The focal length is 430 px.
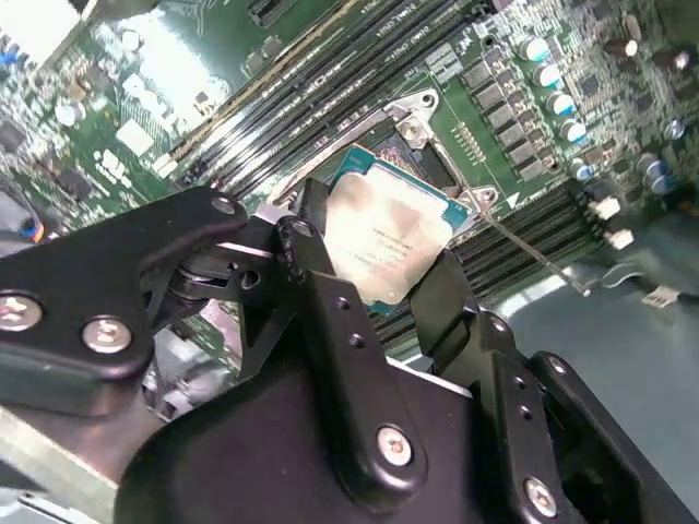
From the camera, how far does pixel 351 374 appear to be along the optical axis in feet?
0.228

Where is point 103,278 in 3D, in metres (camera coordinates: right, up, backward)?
(-0.039, -0.003, -0.068)

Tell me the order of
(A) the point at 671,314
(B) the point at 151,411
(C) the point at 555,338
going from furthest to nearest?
1. (C) the point at 555,338
2. (A) the point at 671,314
3. (B) the point at 151,411

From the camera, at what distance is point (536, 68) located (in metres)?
0.179

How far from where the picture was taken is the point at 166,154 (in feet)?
0.664

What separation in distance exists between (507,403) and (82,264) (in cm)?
8.0

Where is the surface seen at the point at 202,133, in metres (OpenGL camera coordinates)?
(-0.066, 0.057, -0.195)

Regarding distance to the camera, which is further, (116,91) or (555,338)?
(555,338)

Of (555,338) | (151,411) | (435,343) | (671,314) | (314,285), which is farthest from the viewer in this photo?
(555,338)

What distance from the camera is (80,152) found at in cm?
20.2

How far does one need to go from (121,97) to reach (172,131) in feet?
0.080

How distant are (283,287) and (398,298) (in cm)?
6.7

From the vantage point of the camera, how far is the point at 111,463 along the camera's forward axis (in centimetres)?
5.5

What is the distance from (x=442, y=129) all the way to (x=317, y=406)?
0.157m

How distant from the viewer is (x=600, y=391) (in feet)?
0.593

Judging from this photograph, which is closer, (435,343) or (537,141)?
(435,343)

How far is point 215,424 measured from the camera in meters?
0.060

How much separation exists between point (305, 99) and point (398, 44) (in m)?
0.045

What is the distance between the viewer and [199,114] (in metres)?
0.192

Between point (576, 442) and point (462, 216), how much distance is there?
0.239ft

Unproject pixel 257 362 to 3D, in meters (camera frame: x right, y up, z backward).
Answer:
(-0.020, -0.023, -0.097)

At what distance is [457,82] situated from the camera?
18.4 cm
